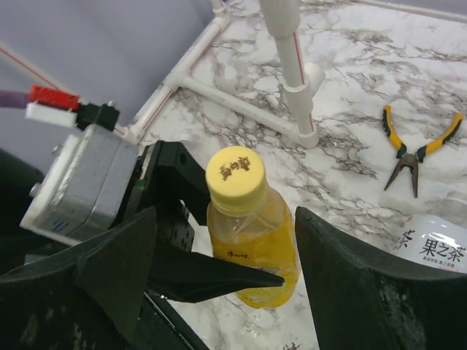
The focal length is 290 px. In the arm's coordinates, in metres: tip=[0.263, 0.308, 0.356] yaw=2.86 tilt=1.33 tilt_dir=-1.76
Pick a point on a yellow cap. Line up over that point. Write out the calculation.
Yellow cap: at (235, 173)
Going straight down, the gripper lands at: (224, 214)
Gap right in the picture ≈ 0.012 m
Gap up in the picture ≈ 0.014 m
Picture right, in the arm's axes = (cos(yaw), sin(yaw)) = (cos(2.86), sin(2.86)) = (-0.961, 0.278)
Picture up, in the arm's axes = (-sin(yaw), cos(yaw)) = (-0.278, -0.961)
Move = gap right × picture right + gap up × picture up = 0.012 × (-0.961, 0.278) + 0.014 × (-0.278, -0.961) = (-0.015, -0.010) m
New position = tip + move = (0.263, 0.308) + (-0.015, -0.010) = (0.248, 0.298) m
Distance to move = √((-0.015)² + (-0.010)²) = 0.018 m
Already lined up (within 0.02 m)? 0.018 < 0.02, so yes
